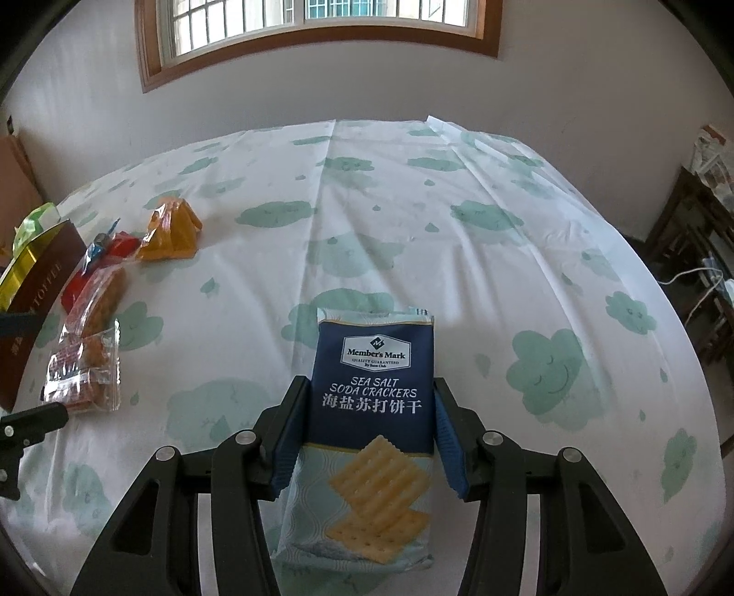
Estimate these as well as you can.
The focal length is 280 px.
Q1. For this image, is the camera closer to the spot at pixel 485,147 or not, when compared with the spot at pixel 238,284? Answer in JSON.
A1. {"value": false}

Q2. Give me the range from the camera to the spot at pixel 150,262. [centimeters] Answer in JSON.
A2. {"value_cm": 19.0}

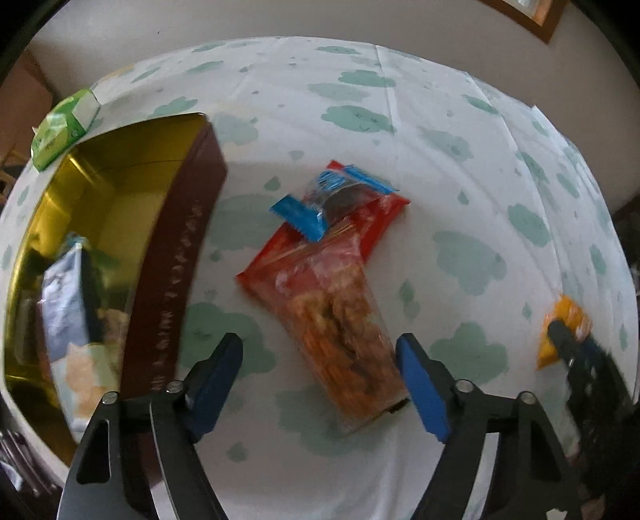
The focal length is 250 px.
Q3. For this image, is the camera closer to the spot at pixel 157,387 or not, when compared with the spot at pixel 190,251? Answer in JSON.
A3. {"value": true}

Q4. Give me the range from the camera to the spot at pixel 183,371. [centimeters] Answer in JSON.
A4. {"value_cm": 12.0}

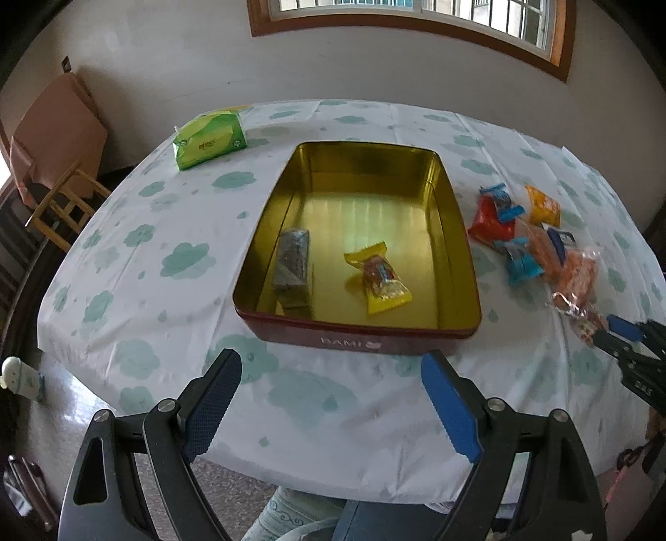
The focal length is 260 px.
Q5. For this image, is the camera closer to the spot at pixel 202,87 or not, when compared with the spot at pixel 389,71? Answer in JSON.
A5. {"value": false}

Q6. Give me the range from the camera to the spot at pixel 436,455. [centimeters] Answer in JSON.
A6. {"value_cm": 14.7}

